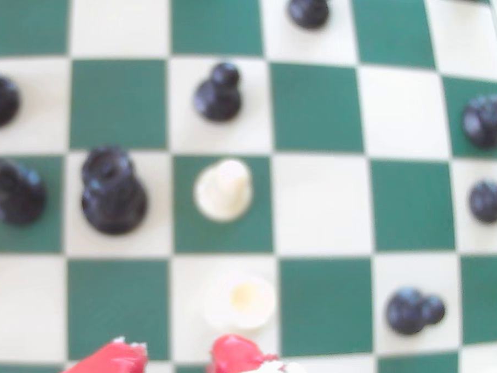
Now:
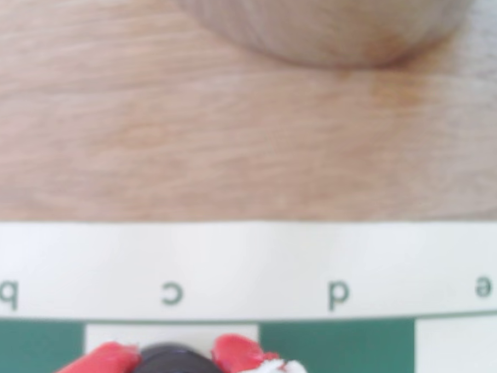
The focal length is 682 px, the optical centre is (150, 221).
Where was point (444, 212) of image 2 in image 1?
out of view
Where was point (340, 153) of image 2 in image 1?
out of view
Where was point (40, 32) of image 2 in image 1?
out of view
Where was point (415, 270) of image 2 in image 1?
out of view
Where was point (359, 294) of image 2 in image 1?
out of view
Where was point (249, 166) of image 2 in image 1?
out of view
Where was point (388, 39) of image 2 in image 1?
out of view
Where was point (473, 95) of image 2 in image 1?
out of view
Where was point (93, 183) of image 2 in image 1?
out of view
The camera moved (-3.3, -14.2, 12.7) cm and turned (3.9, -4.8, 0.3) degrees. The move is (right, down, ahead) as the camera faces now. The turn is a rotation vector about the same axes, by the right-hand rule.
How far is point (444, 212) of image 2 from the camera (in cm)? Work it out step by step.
Same point in image 1: out of view, so can't triangulate
Depth by eye: about 15.1 cm
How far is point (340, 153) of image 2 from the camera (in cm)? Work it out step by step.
Same point in image 1: out of view, so can't triangulate
Depth by eye: about 15.7 cm
